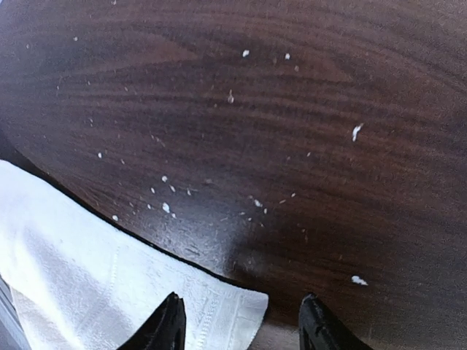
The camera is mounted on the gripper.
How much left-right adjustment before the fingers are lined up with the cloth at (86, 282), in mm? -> It's 111 mm to the left.
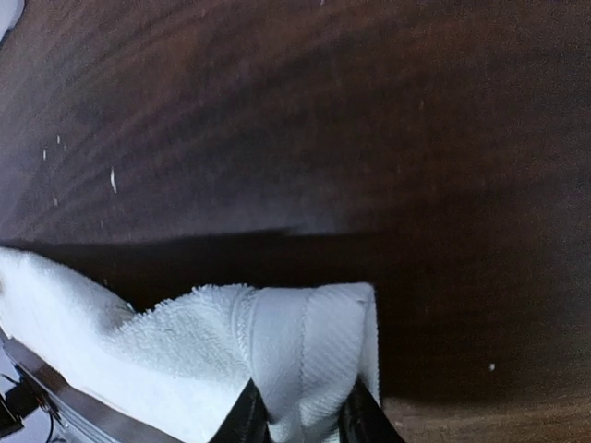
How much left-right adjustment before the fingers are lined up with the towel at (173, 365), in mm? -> It's 52 mm to the left.
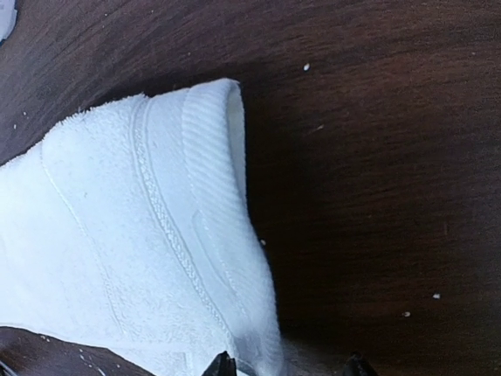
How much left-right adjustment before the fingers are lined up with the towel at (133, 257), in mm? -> It's 61 mm to the left.
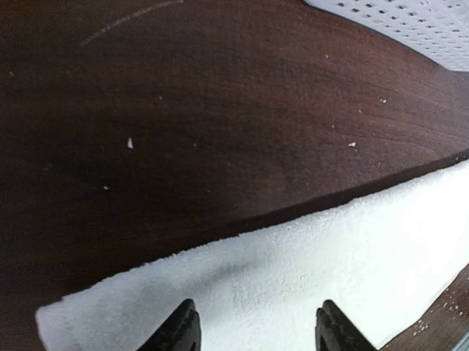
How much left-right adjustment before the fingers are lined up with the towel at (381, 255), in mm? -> It's 83 mm to the right.
